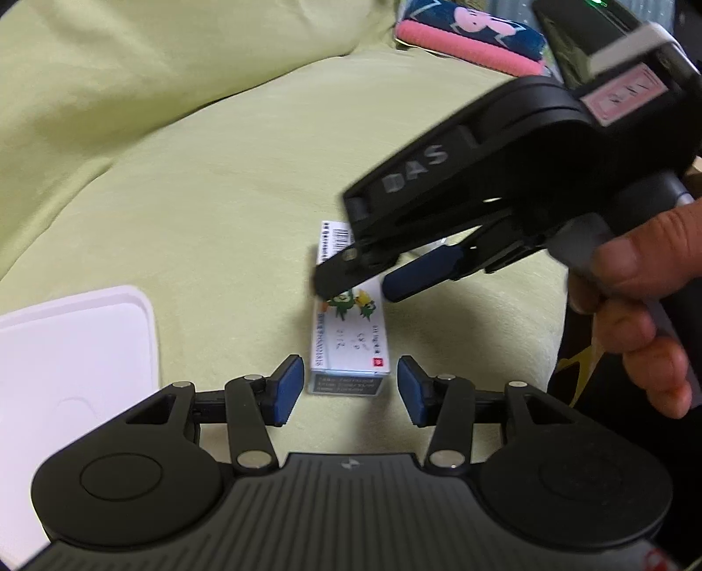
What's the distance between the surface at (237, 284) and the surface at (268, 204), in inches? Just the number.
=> 3.8
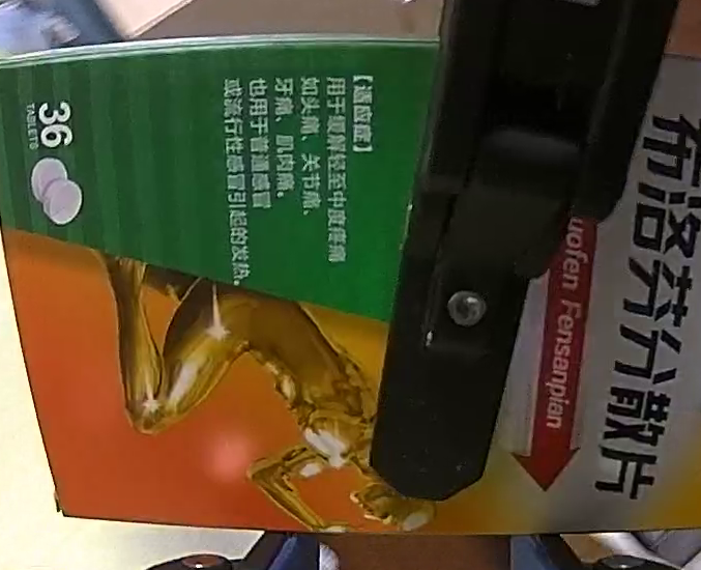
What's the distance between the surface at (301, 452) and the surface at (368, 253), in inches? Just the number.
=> 1.2
